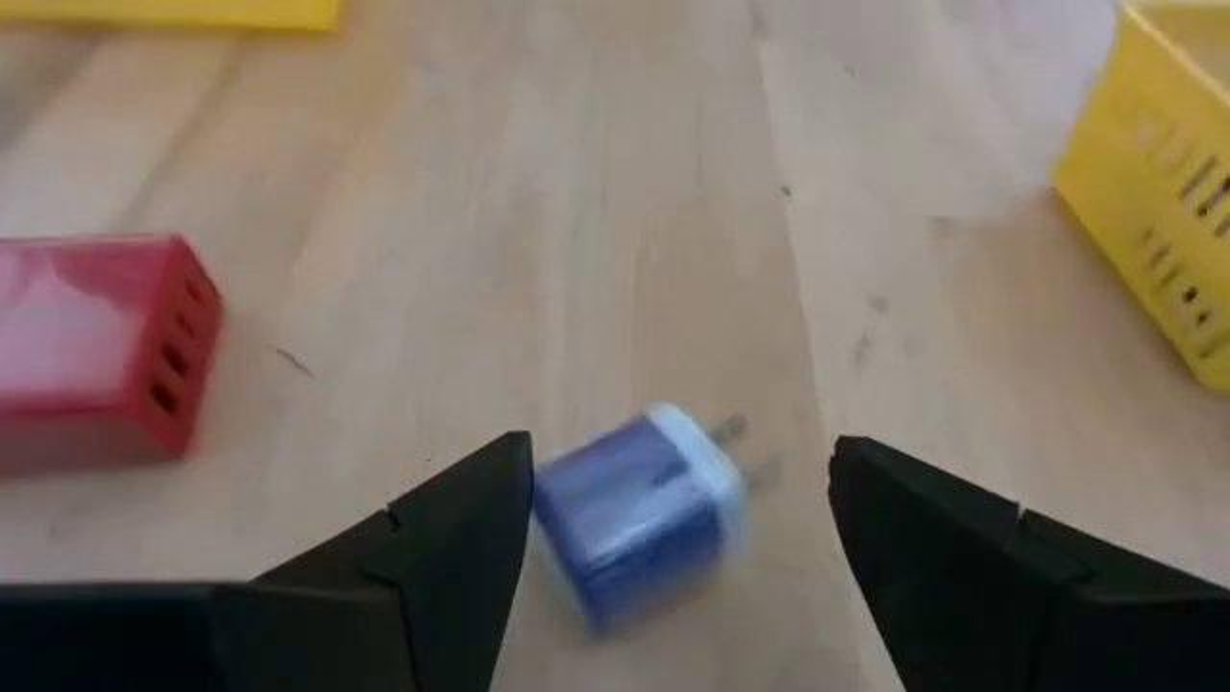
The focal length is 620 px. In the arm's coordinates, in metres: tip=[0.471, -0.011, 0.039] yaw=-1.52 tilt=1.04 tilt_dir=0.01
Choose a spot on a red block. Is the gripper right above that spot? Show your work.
Red block: at (108, 298)
Where the gripper would land: (678, 455)
Error right in the picture ≈ -0.114 m
Error up in the picture ≈ 0.031 m
Picture right, in the arm's axes = (cos(yaw), sin(yaw)) = (cos(-1.52), sin(-1.52)) = (0.051, -0.999)
Picture up, in the arm's axes = (-sin(yaw), cos(yaw)) = (0.999, 0.051)
Move = error right * picture right + error up * picture up = -0.114 * (0.051, -0.999) + 0.031 * (0.999, 0.051) = (0.025, 0.115) m
New position = tip + move = (0.471, -0.011) + (0.025, 0.115) = (0.496, 0.104) m
Length of the move = sqrt(0.025^2 + 0.115^2) = 0.118 m
Lined up (within 0.02 m)? 0.118 >= 0.02, so no
